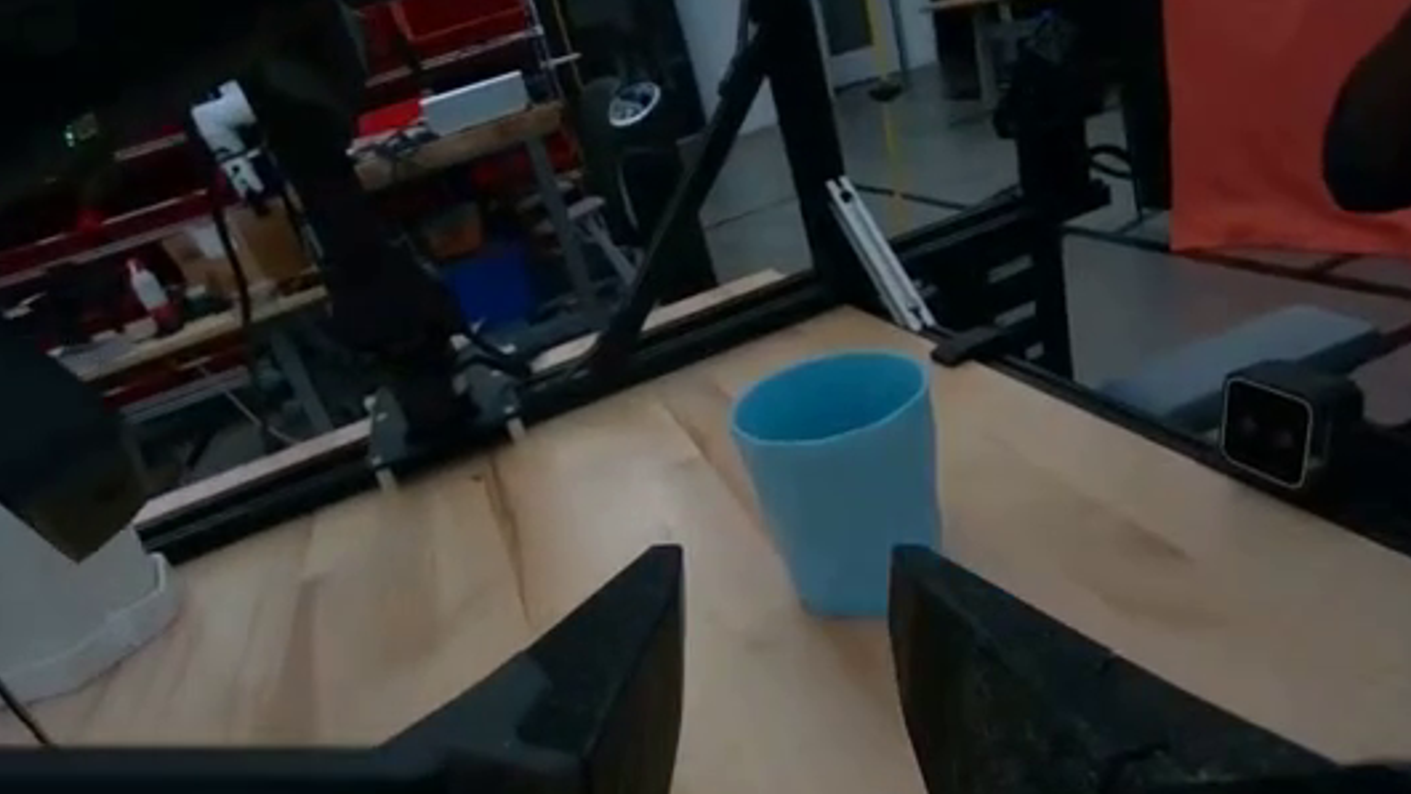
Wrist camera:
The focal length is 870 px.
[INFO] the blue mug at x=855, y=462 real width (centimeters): 7.6
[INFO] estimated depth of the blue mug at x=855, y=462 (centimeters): 34.4
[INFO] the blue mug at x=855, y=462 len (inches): 4.8
